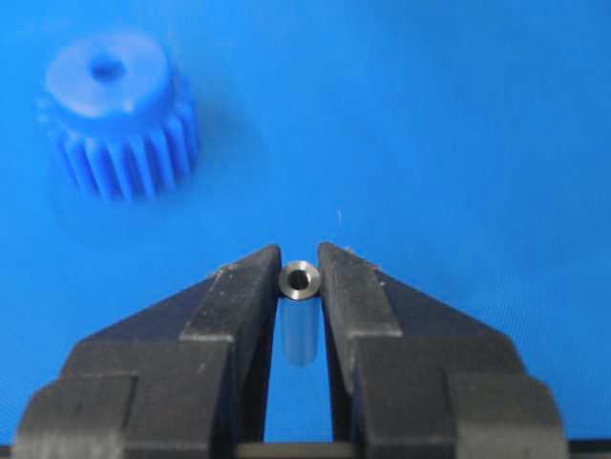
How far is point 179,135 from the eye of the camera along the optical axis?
25.8 cm

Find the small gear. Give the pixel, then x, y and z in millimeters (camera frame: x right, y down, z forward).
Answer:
[119, 115], at (-70, -48, 240)

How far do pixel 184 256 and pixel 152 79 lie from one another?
2.83 inches

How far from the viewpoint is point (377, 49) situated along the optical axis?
0.333m

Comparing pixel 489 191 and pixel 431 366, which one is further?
pixel 489 191

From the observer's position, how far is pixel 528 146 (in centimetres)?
29.6

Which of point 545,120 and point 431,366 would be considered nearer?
point 431,366

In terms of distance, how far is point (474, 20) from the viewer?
350 millimetres

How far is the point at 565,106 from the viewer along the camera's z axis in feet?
1.028

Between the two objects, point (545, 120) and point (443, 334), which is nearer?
point (443, 334)

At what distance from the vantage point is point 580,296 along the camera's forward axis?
25.0cm

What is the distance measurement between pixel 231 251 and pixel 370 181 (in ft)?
0.236

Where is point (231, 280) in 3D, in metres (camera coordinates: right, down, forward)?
(-0.013, 0.008, 0.116)

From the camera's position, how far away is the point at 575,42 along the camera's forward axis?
34.3cm

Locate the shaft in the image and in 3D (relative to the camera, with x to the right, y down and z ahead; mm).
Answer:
[301,288], at (0, 13, 157)

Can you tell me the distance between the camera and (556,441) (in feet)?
0.219

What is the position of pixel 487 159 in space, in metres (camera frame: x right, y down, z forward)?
(0.087, -0.037, 0.291)

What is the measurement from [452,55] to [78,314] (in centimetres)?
23.0

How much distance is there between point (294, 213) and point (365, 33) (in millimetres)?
129
